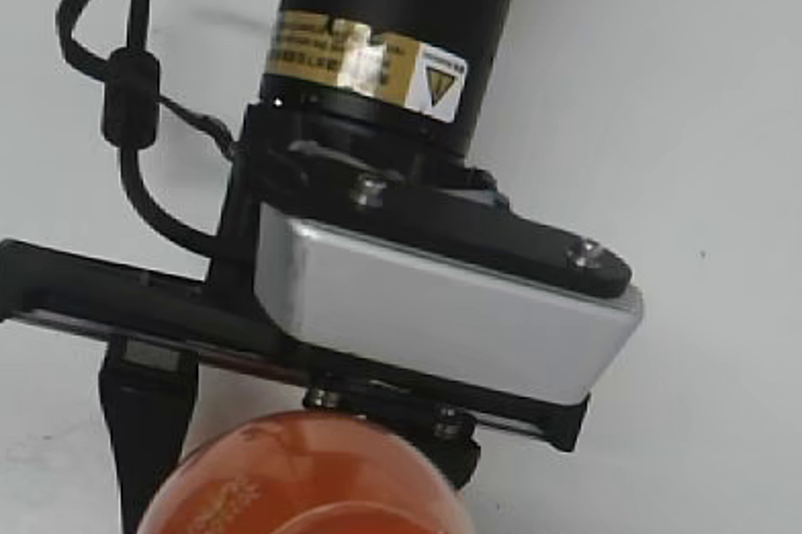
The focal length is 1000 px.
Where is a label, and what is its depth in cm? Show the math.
Pixel: (322, 50)
Endpoints: (275, 37), (464, 90)
Span in the image = √((464 − 275)² + (90 − 37)²) = 196 px
Physical span ≈ 5.8 cm
Distance from the camera = focal length × physical span ÷ span in the image = 1000 × 5.8 ÷ 196 = 29.6 cm
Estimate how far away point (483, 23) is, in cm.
29.3
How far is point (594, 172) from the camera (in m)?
0.427
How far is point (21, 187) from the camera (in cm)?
37.0
